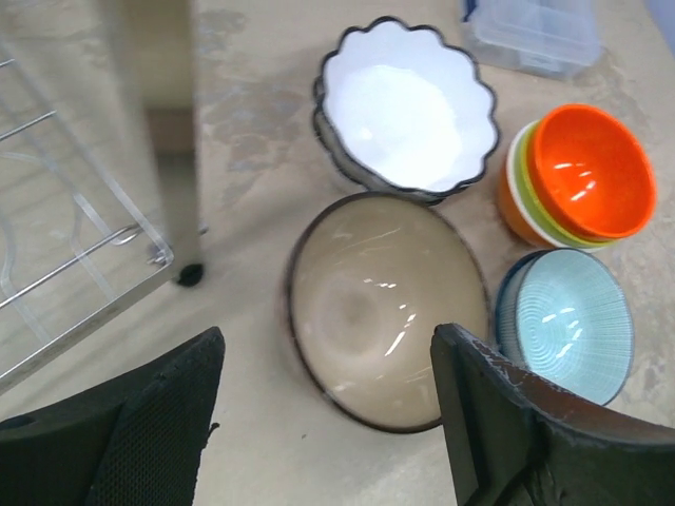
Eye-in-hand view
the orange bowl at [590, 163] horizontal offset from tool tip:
right by 0.200 m
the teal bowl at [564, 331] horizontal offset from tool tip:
right by 0.160 m
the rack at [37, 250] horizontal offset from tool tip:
left by 0.196 m
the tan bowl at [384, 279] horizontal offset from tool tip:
right by 0.024 m
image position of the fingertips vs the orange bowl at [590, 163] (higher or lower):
lower
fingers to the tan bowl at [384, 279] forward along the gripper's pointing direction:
0.107 m
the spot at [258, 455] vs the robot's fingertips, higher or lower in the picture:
lower
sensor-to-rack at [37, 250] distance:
0.284 m
